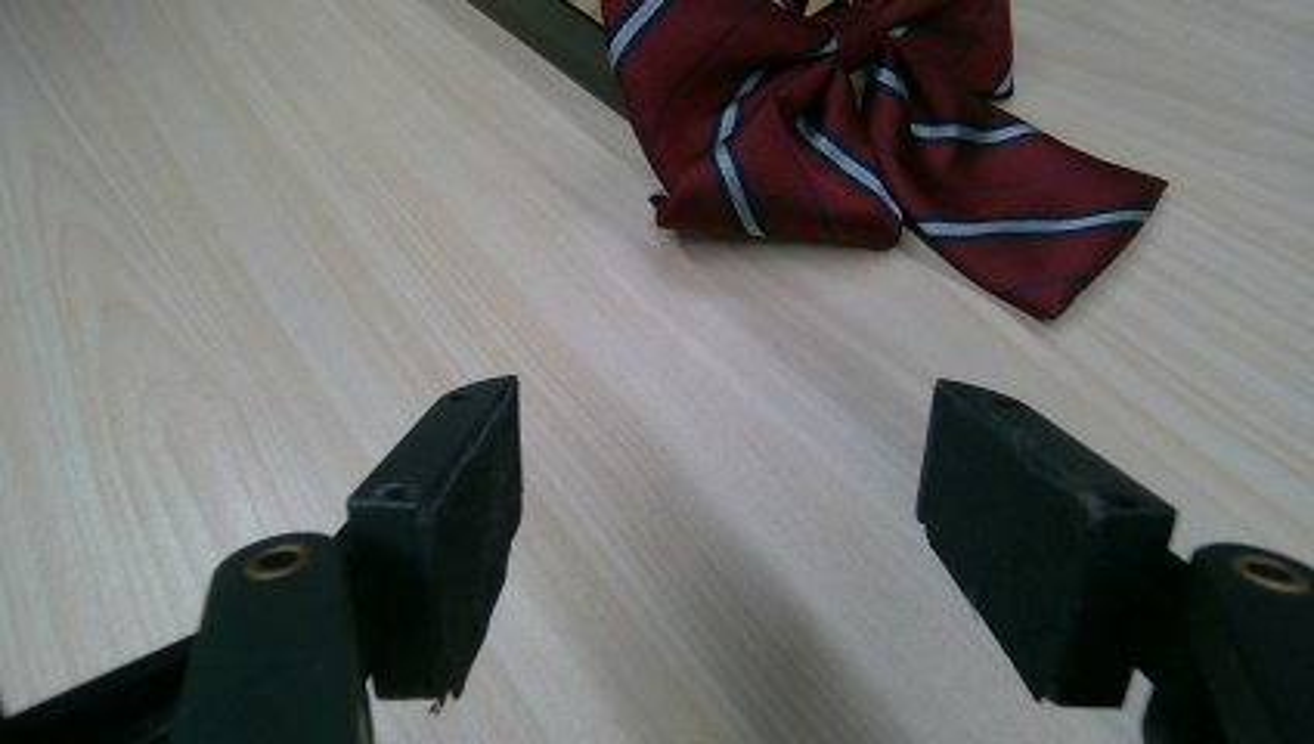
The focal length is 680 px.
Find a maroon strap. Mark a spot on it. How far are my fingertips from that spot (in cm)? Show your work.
Where the fingertips would meet: pixel (709, 411), depth ≈ 11.2 cm
Maroon strap: pixel (794, 156), depth ≈ 17.7 cm
Ahead = object depth - fingertip depth = 17.7 - 11.2 = 6.5 cm
Right of the fingertips ≈ 2.8 cm
Down from the fingertips ≈ -6.3 cm
Total distance = √(ahead² + right² + down²) = √(6.5² + 2.8² + (-6.3)²) = 9.5 cm
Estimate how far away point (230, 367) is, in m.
0.186
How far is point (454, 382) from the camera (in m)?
0.179
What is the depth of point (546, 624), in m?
0.148
